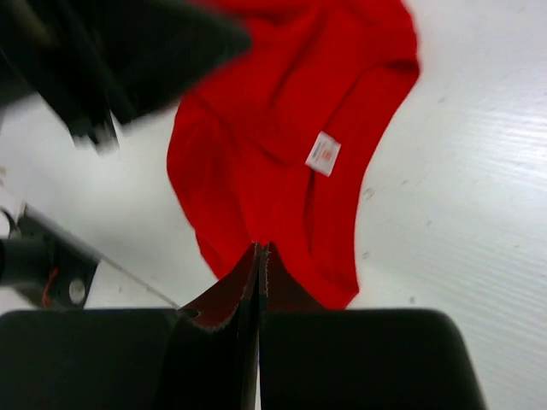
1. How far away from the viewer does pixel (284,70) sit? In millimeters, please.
269
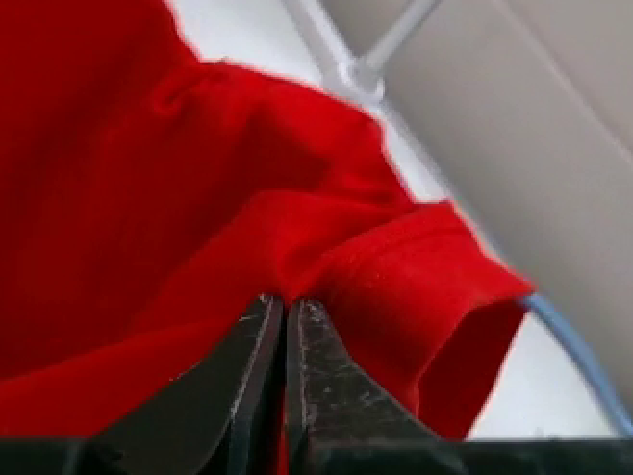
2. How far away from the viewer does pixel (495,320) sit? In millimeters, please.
163
